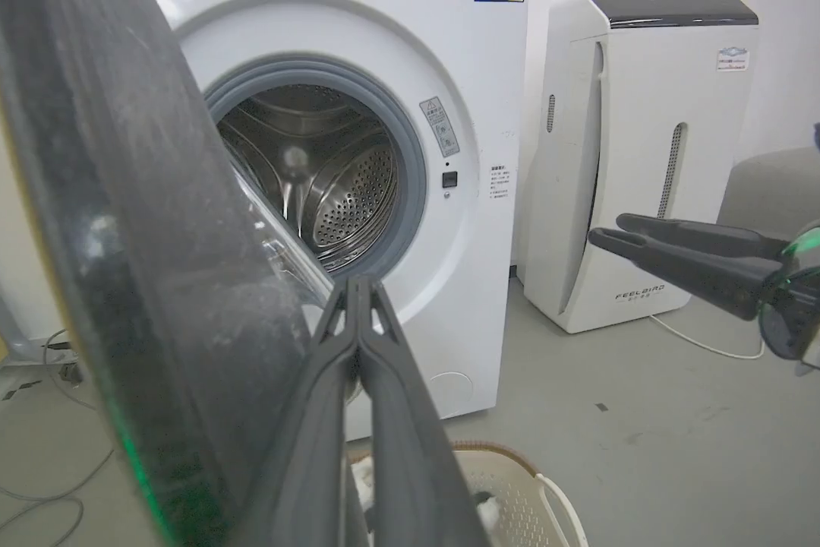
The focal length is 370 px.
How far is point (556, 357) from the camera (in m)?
0.872
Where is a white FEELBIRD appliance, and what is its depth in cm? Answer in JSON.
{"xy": [628, 151], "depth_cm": 71.8}
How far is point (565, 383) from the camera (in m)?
0.796
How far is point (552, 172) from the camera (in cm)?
86.9
